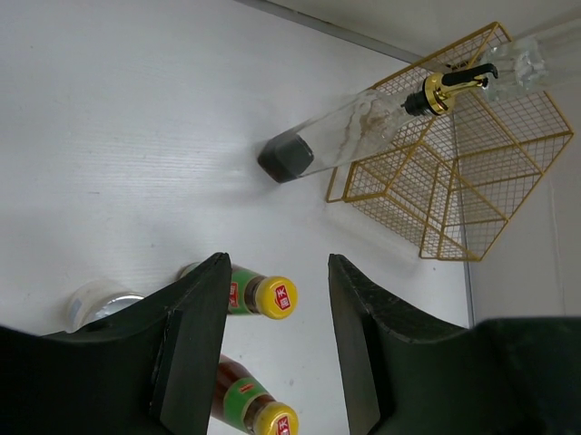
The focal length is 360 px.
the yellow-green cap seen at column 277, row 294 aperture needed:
3.4cm.
